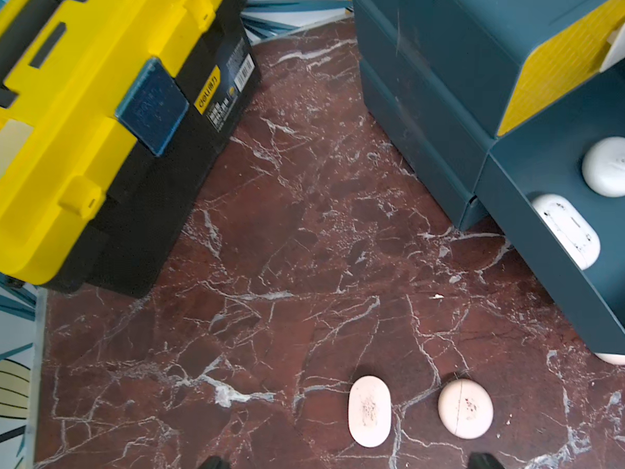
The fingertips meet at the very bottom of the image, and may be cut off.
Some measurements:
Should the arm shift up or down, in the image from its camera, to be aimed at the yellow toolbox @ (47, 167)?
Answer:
Up.
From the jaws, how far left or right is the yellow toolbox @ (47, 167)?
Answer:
0.236 m left.
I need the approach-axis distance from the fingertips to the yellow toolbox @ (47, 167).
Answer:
0.217 m.
